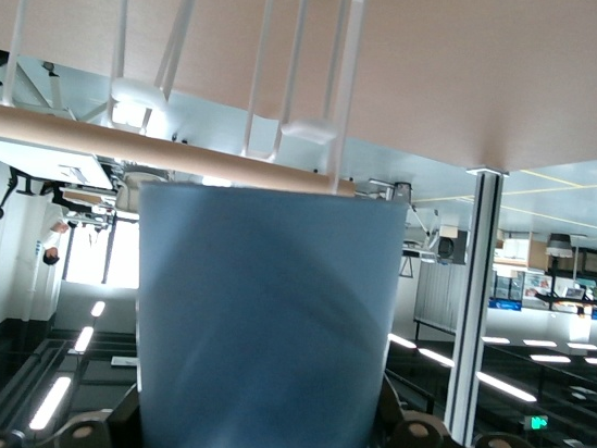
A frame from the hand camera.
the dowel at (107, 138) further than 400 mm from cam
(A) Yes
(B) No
B

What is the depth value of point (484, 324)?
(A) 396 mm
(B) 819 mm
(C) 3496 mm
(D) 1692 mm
B

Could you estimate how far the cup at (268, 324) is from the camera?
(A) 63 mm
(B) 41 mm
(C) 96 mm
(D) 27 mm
C

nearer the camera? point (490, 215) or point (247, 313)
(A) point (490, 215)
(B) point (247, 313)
B

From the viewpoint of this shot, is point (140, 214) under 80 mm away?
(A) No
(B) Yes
A

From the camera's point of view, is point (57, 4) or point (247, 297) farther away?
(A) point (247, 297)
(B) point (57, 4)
B

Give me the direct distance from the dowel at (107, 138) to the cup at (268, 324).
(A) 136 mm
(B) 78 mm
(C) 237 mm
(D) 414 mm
A

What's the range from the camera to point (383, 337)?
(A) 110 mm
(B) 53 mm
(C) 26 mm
A

